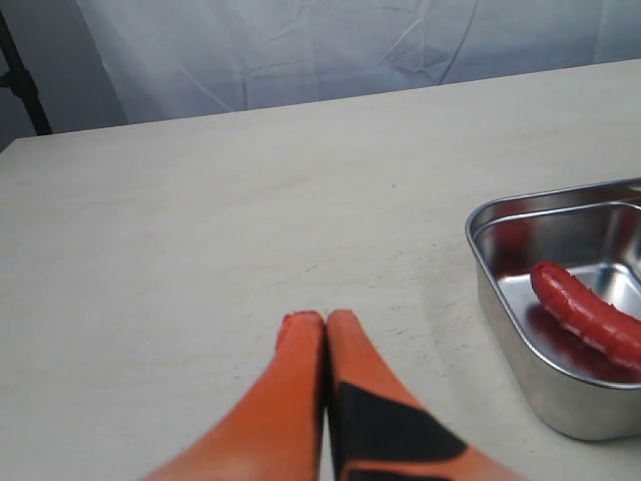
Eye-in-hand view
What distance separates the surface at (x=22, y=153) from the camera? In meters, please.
Close to 0.648 m.

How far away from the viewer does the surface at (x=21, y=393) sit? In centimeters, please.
It's roughly 33.0 cm from the lens.

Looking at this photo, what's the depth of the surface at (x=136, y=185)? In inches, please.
Its depth is about 21.2 in.

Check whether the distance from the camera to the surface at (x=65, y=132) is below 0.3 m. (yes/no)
No.

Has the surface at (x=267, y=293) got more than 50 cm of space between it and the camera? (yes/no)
No.

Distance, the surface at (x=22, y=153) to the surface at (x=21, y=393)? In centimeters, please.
That's roughly 42.0 cm.

